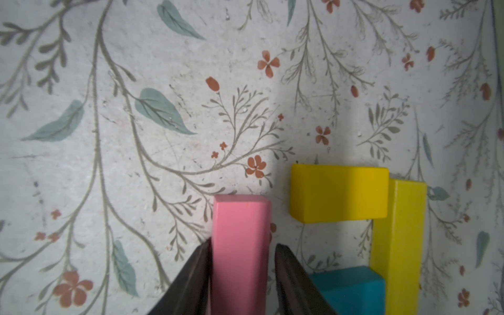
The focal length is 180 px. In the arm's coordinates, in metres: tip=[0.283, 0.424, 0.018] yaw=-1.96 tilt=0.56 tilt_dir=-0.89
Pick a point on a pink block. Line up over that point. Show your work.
Pink block: at (239, 218)
Going straight down, the gripper lands at: (245, 254)
Error right in the picture ≈ -0.007 m
Error up in the picture ≈ 0.022 m
Picture right, in the arm's axes = (cos(yaw), sin(yaw)) = (cos(-1.96), sin(-1.96)) = (-0.379, -0.925)
Picture up, in the arm's axes = (-sin(yaw), cos(yaw)) = (0.925, -0.379)
Move = error right × picture right + error up × picture up = -0.007 × (-0.379, -0.925) + 0.022 × (0.925, -0.379) = (0.023, -0.002) m
Target = tip + move = (0.283, 0.424) + (0.023, -0.002) = (0.306, 0.422) m
Distance to move = √(0.023² + (-0.002)²) = 0.023 m
Already lined up (within 0.02 m)? 0.023 ≥ 0.02, so no
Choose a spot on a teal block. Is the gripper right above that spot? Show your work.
Teal block: at (351, 288)
Going straight down, the gripper lands at: (245, 254)
Error right in the picture ≈ 0.064 m
Error up in the picture ≈ -0.024 m
Picture right, in the arm's axes = (cos(yaw), sin(yaw)) = (cos(-1.96), sin(-1.96)) = (-0.379, -0.925)
Picture up, in the arm's axes = (-sin(yaw), cos(yaw)) = (0.925, -0.379)
Move = error right × picture right + error up × picture up = 0.064 × (-0.379, -0.925) + (-0.024) × (0.925, -0.379) = (-0.046, -0.050) m
Target = tip + move = (0.283, 0.424) + (-0.046, -0.050) = (0.237, 0.374) m
Distance to move = √((-0.046)² + (-0.050)²) = 0.068 m
Lined up (within 0.02 m)? 0.068 ≥ 0.02, so no
